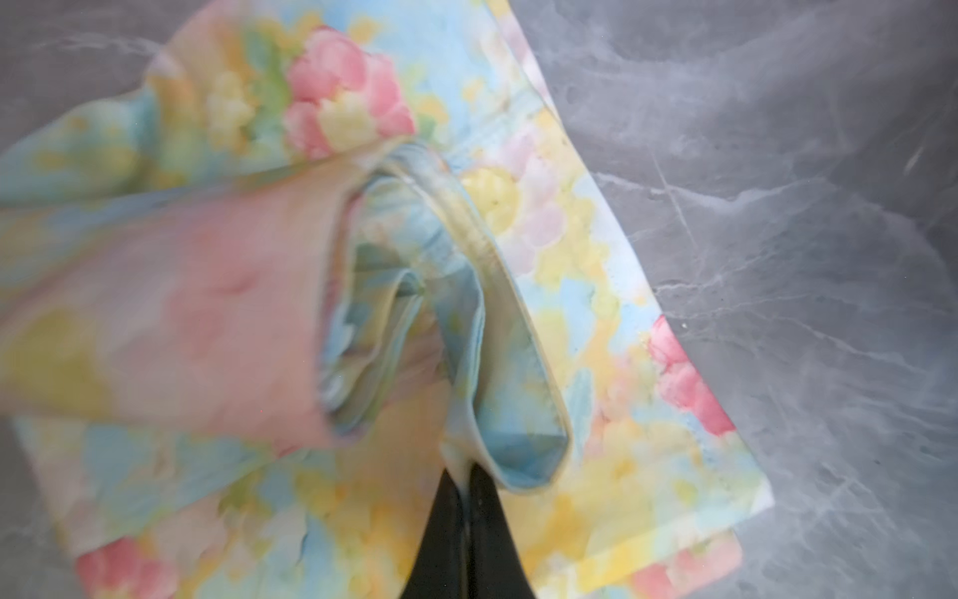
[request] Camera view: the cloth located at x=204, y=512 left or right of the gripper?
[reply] Left
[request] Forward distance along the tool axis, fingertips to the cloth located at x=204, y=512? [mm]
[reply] 18 millimetres
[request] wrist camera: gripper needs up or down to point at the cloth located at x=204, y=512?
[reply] Down
